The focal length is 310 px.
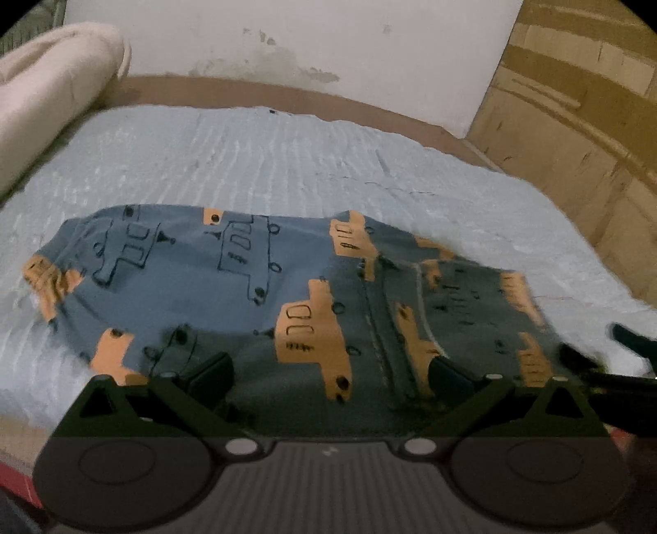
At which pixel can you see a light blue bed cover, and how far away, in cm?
(288, 156), 42.0 cm

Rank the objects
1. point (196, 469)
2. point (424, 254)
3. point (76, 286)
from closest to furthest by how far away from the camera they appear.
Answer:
point (196, 469) → point (76, 286) → point (424, 254)

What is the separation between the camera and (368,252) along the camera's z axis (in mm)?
271

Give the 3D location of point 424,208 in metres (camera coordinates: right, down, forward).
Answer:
(0.129, -0.108, 0.407)

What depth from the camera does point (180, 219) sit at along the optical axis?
0.22 metres

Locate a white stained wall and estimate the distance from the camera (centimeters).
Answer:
(308, 49), 105.1 centimeters

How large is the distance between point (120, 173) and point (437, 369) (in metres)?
0.40

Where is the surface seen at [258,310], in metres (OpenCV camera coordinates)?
(-0.048, 0.016, 0.194)

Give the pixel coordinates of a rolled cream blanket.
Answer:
(53, 95)

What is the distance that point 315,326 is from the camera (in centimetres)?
19.6

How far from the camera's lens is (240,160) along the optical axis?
380 millimetres

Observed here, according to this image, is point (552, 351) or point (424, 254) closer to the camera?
point (552, 351)

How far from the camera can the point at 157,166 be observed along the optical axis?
1.065 feet

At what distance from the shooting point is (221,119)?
0.48 metres

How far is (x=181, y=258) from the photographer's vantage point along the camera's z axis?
0.20 meters

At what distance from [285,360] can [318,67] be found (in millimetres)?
1395

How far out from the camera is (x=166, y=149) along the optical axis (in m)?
0.36

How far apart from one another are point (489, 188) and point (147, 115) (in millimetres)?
726

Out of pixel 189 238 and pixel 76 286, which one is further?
pixel 189 238

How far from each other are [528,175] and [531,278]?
92.7 cm
